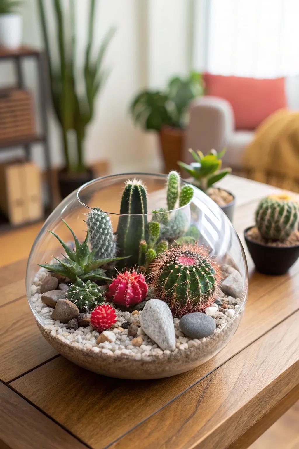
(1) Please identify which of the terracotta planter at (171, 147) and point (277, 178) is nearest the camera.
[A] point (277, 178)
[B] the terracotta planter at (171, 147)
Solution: A
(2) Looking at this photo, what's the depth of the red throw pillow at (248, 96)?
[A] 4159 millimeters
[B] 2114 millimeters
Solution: A
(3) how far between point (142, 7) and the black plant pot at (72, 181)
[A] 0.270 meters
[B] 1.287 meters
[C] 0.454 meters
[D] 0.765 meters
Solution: B
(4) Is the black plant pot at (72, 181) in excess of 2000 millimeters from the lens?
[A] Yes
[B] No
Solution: A
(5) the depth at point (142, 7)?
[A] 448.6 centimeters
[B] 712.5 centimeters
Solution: A
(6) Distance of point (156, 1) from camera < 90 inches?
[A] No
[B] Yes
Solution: A
